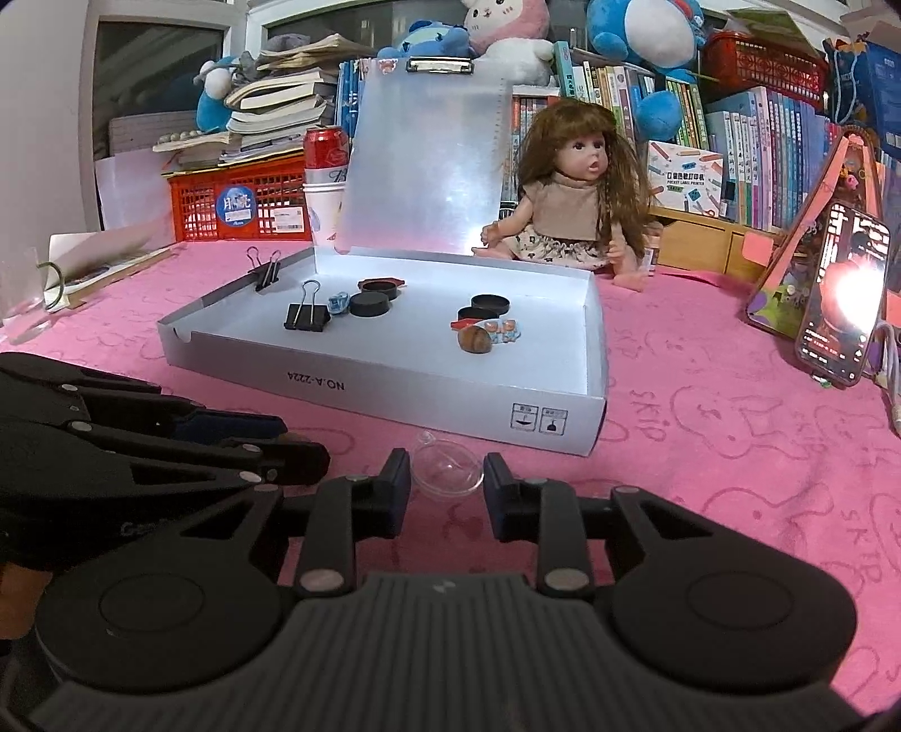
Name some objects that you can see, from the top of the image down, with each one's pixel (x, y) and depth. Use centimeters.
1. blue plush toy: [663, 36], 43.5 cm
2. blue plush toy: [424, 38], 54.6 cm
3. blue plush toy: [213, 116], 61.9 cm
4. transparent clipboard: [431, 141], 54.0 cm
5. red soda can: [326, 147], 51.8 cm
6. red plastic basket: [264, 200], 64.4 cm
7. doll with brown hair: [584, 204], 47.4 cm
8. black binder clip: [266, 273], 36.6 cm
9. black round cap: [388, 288], 39.0 cm
10. black round cap: [366, 304], 34.2 cm
11. black round cap: [498, 304], 35.9 cm
12. black round cap: [468, 312], 34.2 cm
13. black binder clip: [306, 316], 32.0 cm
14. brown nut: [474, 339], 28.7 cm

